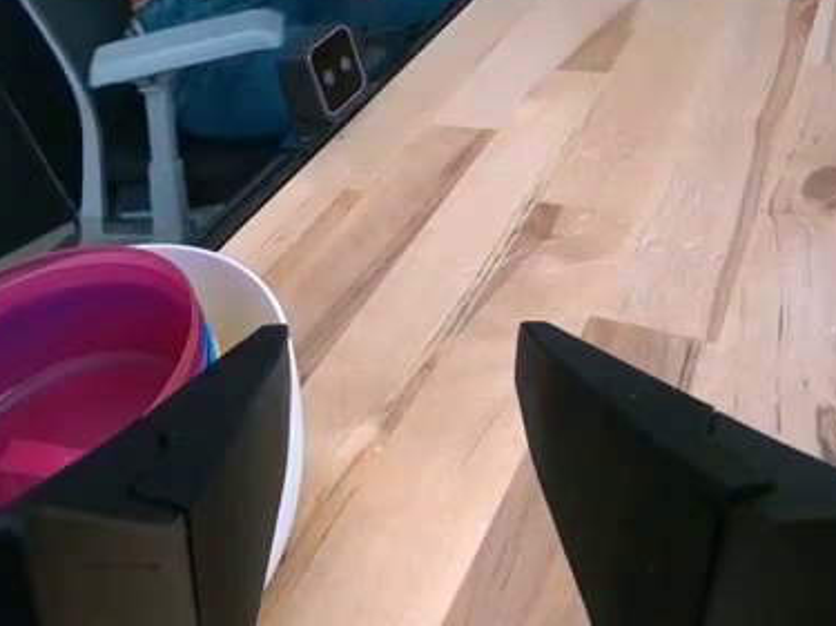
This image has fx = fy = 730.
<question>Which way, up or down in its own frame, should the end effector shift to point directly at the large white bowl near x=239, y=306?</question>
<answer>Go down.</answer>
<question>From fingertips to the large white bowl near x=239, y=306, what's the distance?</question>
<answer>Close to 0.152 m.</answer>
